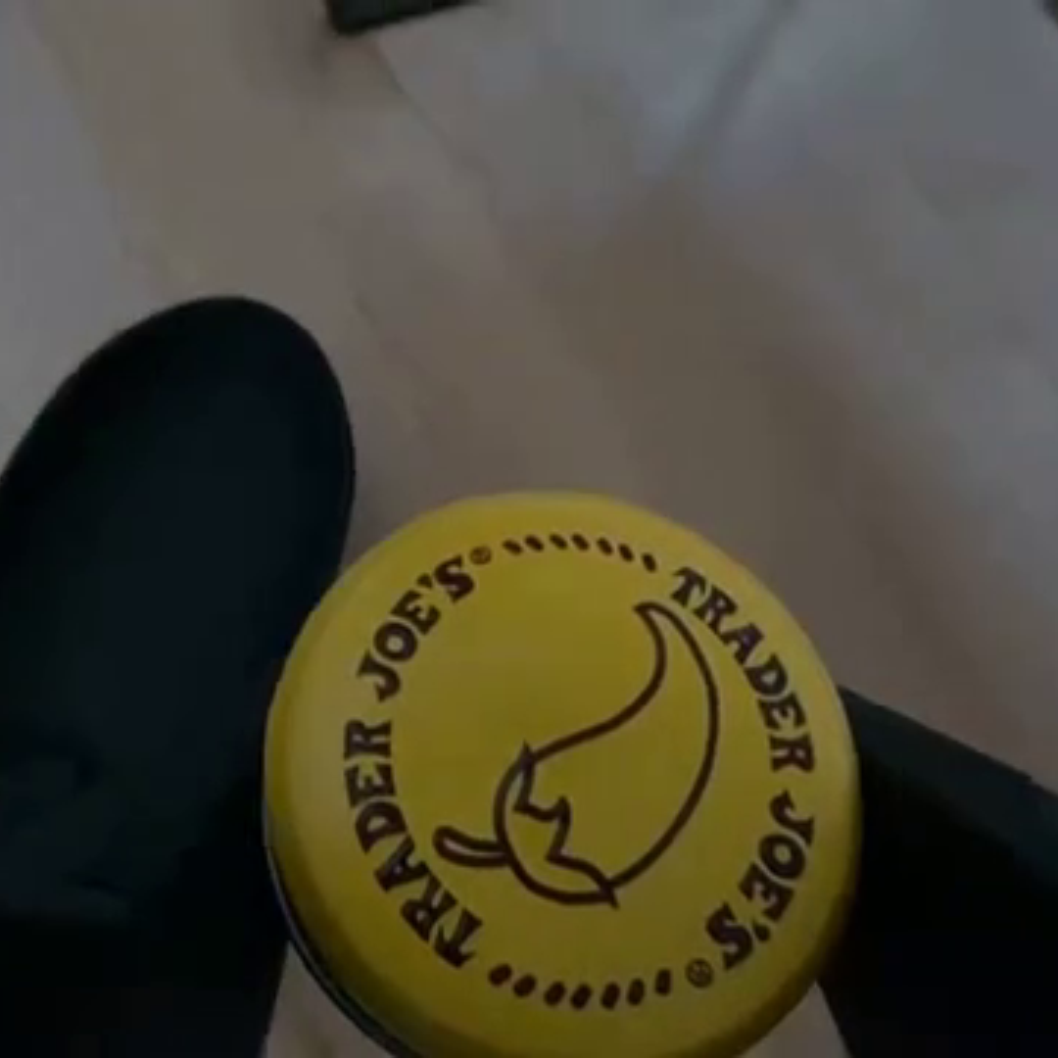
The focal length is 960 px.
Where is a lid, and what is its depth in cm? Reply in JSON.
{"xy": [462, 636], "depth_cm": 8.4}
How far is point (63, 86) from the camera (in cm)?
25.4
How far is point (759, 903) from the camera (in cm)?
7.5
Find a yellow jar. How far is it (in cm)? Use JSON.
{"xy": [556, 771], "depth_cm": 7.9}
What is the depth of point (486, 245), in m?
0.26
